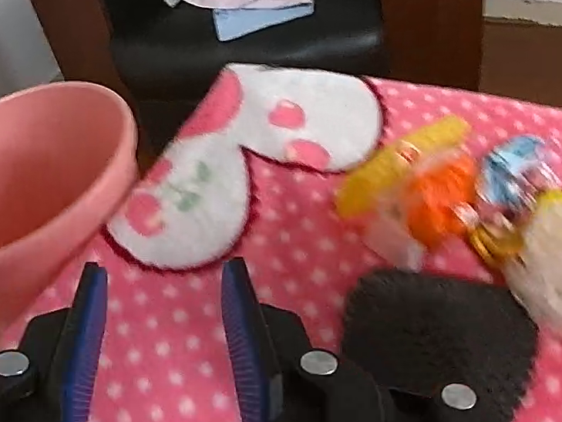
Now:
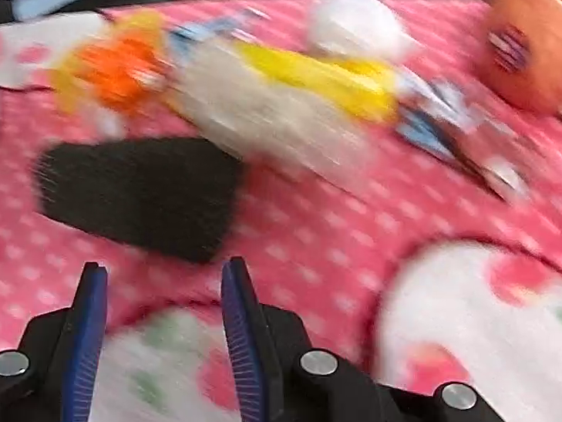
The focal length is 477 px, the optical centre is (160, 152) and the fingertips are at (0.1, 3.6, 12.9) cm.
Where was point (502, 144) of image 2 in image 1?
out of view
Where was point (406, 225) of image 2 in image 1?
out of view
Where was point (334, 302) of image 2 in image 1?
out of view
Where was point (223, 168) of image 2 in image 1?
[521, 330]
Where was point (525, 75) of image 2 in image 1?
out of view
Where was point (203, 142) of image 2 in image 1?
[504, 295]
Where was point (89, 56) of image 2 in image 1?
[413, 180]
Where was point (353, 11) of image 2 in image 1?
out of view
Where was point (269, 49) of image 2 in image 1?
out of view
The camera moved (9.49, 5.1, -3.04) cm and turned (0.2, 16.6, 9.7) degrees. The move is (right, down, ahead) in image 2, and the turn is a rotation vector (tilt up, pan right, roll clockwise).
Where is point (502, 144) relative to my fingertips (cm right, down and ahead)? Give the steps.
In image 1: out of view, so can't triangulate
Estimated depth ≈ 17.9 cm
Right of the camera ≈ 15.9 cm
Down from the camera ≈ -0.4 cm
From the fingertips = (right, down, depth) - fingertips = (15.9, -0.4, 17.9) - (0.1, 3.6, 12.9) = (15.8, -4.0, 5.0) cm
Between the fingers? no
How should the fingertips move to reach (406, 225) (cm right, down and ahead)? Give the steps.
In image 1: out of view, so can't triangulate
Estimated depth ≈ 19.7 cm
Right of the camera ≈ 11.3 cm
Down from the camera ≈ 3.4 cm
From the fingertips = (right, down, depth) - fingertips = (11.3, 3.4, 19.7) - (0.1, 3.6, 12.9) = (11.2, -0.2, 6.8) cm
Between the fingers? no
